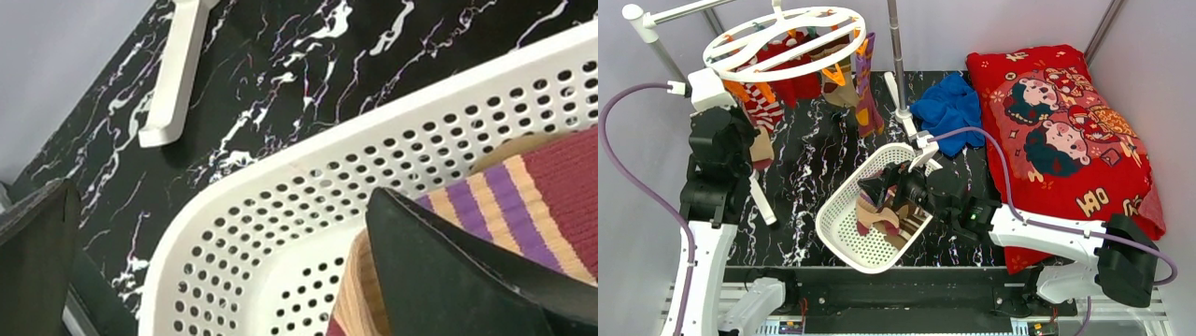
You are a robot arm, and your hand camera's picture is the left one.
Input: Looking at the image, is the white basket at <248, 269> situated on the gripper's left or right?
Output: Right.
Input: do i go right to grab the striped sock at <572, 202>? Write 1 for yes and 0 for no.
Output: 1
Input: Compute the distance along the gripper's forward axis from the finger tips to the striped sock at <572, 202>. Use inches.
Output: About 2.7 in.
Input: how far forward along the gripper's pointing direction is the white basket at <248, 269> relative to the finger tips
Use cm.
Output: About 9.7 cm.
